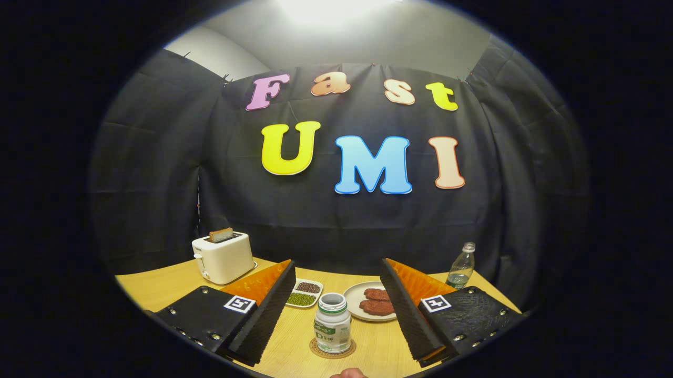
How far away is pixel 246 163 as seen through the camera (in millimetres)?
868

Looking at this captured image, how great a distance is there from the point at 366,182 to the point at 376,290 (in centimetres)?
50.2

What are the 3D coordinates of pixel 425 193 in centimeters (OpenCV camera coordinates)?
(37.9, -1.0, 71.2)

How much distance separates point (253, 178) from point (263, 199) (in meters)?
0.156

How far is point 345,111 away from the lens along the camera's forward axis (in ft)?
2.597

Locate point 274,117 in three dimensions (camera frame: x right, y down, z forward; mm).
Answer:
(-385, -522, 857)

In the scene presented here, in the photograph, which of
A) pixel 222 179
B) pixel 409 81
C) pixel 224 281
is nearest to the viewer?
pixel 224 281

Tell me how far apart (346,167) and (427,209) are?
1.397 ft

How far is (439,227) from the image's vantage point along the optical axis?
692 millimetres

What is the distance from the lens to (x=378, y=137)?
75.9cm

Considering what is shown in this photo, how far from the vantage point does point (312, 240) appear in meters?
0.783

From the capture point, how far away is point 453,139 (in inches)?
27.50

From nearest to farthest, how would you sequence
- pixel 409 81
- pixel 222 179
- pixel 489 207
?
pixel 489 207
pixel 409 81
pixel 222 179

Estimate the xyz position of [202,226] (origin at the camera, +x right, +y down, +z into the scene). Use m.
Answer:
(-0.977, 0.245, 0.914)

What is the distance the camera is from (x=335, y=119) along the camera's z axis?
79.7 centimetres

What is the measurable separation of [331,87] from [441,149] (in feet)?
2.390

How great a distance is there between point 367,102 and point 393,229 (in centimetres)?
74.3

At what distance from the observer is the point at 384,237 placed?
73.2 cm

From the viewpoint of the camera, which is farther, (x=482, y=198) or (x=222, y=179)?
(x=222, y=179)

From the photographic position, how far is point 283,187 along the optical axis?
2.692 ft

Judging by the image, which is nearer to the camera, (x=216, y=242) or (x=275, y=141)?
(x=216, y=242)

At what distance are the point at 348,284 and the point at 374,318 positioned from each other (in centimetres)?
21.6

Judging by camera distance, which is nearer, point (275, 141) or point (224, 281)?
point (224, 281)
